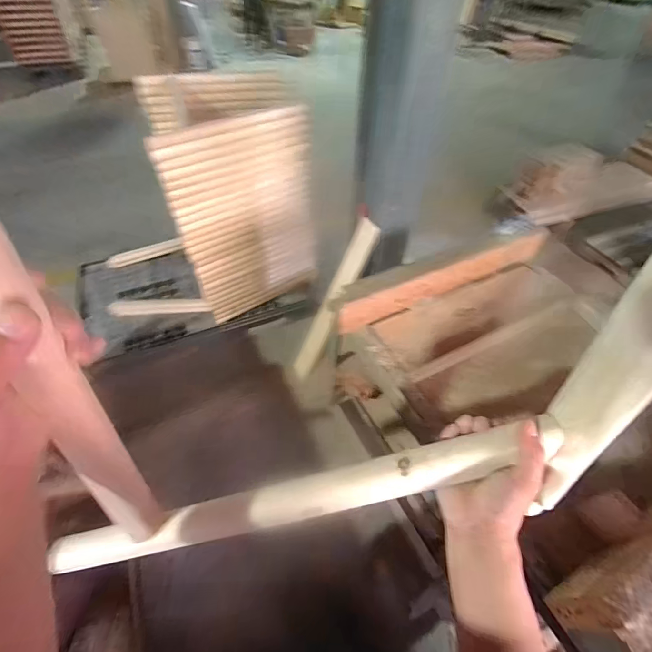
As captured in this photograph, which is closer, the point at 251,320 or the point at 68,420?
the point at 68,420

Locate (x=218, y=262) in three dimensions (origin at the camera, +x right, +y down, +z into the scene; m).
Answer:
(-0.481, -0.281, 1.529)

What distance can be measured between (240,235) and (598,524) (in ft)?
4.82

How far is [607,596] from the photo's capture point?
49.9 cm

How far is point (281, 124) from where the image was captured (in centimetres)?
135.1

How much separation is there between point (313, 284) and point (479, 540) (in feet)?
5.12

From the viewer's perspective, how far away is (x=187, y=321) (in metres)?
1.77

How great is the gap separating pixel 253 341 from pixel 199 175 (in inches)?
31.97

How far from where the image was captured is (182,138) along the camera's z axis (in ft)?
3.67

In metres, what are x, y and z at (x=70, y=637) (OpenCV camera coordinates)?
(-0.771, 0.937, 1.033)

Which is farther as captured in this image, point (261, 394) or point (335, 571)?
point (261, 394)

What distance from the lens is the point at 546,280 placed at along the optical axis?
114.4cm

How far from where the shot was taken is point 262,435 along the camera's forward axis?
1.57m

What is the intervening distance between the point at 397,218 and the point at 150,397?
4.041 feet

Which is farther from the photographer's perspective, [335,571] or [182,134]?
[335,571]

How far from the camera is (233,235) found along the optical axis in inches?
58.79

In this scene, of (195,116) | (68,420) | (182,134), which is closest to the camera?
(68,420)

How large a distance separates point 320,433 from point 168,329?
92.8cm

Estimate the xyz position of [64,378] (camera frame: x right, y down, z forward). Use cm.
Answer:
(-18.7, 3.7, 24.5)

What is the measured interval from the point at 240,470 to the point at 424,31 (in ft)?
5.24

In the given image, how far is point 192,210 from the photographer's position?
1290 millimetres

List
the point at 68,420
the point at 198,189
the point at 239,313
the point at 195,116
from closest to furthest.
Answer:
the point at 68,420
the point at 198,189
the point at 195,116
the point at 239,313

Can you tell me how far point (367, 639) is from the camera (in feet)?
4.05
